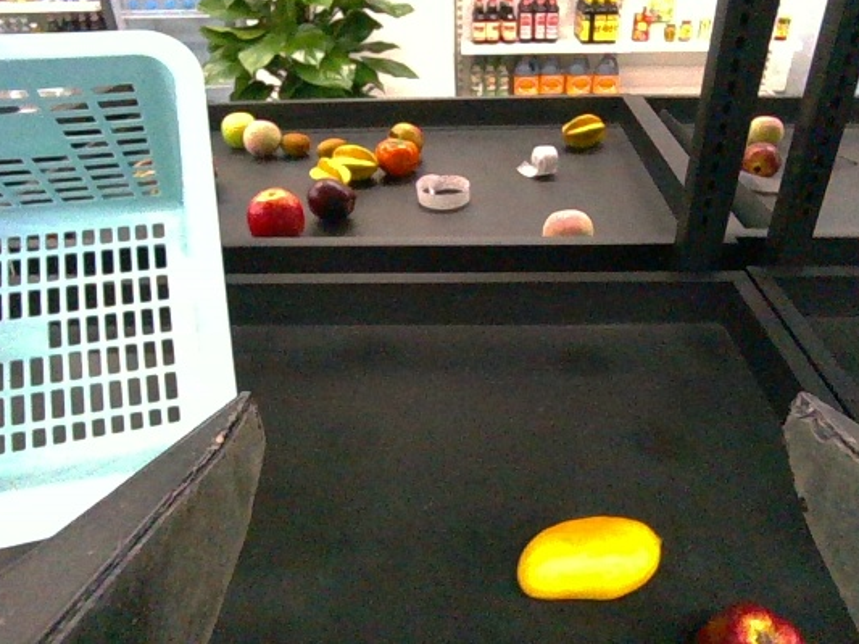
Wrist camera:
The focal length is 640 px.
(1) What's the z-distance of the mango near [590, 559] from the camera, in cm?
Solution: about 52.5 cm
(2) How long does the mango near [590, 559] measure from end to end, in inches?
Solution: about 4.6 in
